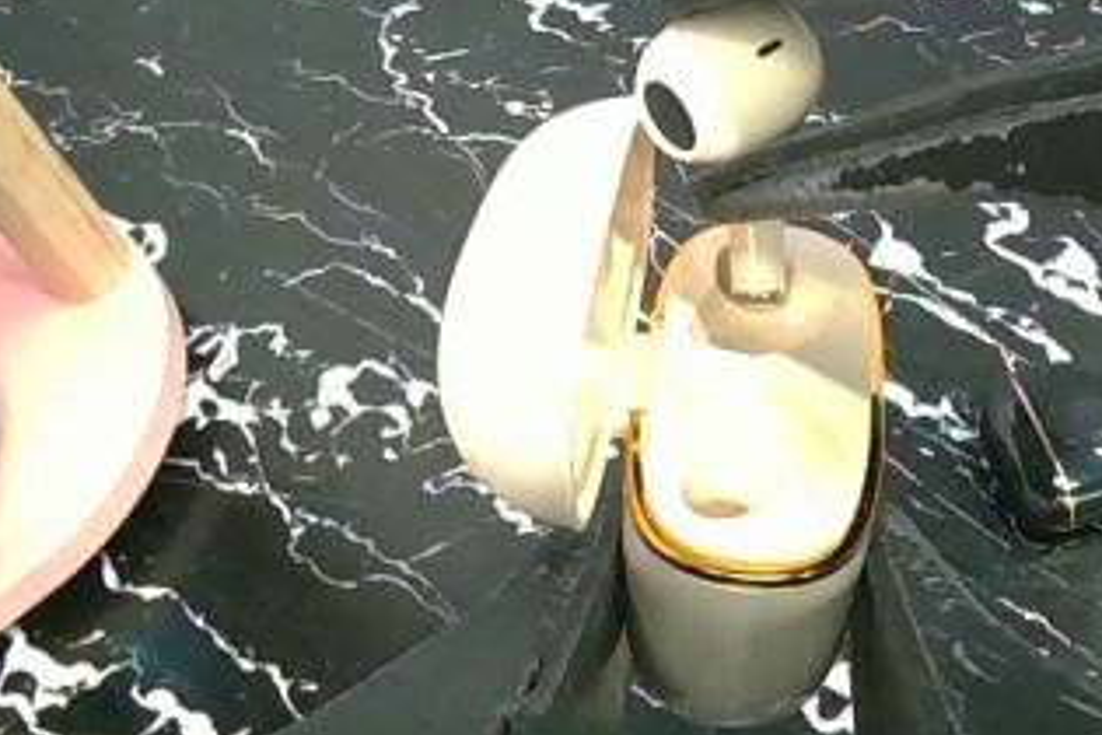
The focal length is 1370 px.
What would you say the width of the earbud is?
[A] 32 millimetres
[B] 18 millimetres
B
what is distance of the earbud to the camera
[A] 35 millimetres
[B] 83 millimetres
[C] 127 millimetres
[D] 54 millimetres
C
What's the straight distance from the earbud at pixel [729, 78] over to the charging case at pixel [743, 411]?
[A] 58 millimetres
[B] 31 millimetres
B
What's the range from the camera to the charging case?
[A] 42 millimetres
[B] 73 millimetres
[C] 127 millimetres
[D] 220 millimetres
C
